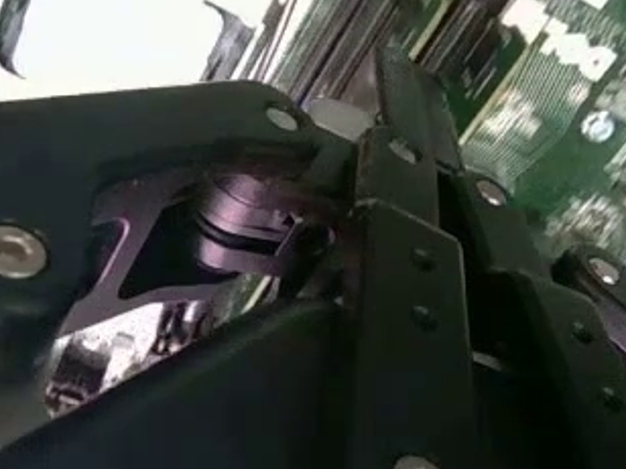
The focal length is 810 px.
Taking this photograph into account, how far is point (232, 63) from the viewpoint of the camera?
0.652ft

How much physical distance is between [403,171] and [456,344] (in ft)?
0.15

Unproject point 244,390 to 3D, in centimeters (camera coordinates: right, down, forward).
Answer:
(-0.6, 1.4, 7.7)

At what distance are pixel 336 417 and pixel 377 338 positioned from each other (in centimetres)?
1.1

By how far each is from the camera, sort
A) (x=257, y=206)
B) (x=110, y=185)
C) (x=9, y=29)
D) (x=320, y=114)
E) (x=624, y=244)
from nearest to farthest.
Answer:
(x=110, y=185)
(x=257, y=206)
(x=320, y=114)
(x=9, y=29)
(x=624, y=244)

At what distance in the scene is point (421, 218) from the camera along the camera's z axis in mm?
114

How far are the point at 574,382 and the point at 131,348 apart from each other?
0.20m

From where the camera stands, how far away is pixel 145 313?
0.26 meters

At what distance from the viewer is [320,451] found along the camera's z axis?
0.07m

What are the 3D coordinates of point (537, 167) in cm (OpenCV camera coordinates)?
(6.2, -1.8, 21.9)

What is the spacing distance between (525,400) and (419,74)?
3.43 inches

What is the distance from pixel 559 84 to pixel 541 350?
127 millimetres

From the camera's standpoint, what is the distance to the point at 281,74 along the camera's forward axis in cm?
20.2

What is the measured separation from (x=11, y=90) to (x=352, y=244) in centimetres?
13.7

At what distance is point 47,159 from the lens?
86 mm

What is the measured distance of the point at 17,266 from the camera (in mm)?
73

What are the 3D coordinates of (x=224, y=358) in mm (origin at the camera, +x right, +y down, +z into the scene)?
(-8, 12, 79)

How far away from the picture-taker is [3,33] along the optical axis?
0.20 m

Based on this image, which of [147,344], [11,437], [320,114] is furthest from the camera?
[147,344]

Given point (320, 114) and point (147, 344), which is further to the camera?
point (147, 344)

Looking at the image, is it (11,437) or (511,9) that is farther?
(511,9)

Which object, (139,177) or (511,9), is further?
(511,9)

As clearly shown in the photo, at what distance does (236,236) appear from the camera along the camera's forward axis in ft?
0.38
